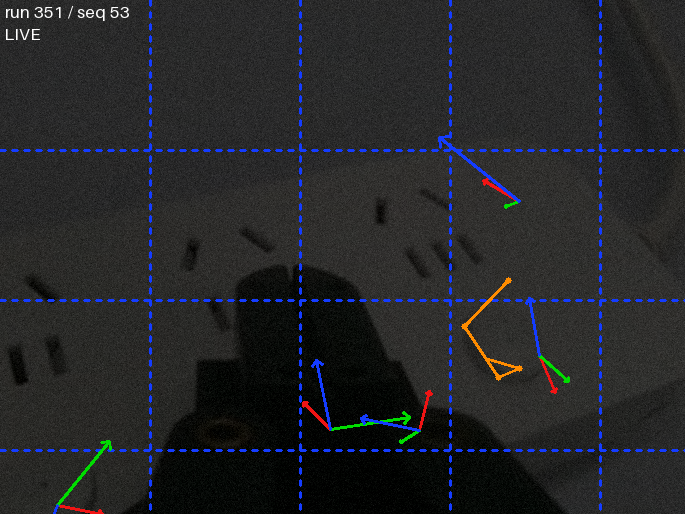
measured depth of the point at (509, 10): 0.27 m
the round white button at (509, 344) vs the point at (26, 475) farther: The round white button at (509, 344)
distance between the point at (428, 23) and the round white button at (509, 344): 0.16 m
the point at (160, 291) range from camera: 0.12 m
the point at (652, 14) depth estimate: 0.29 m
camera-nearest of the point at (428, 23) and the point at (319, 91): The point at (319, 91)
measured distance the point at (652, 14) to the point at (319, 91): 0.15 m
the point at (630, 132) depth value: 0.24 m
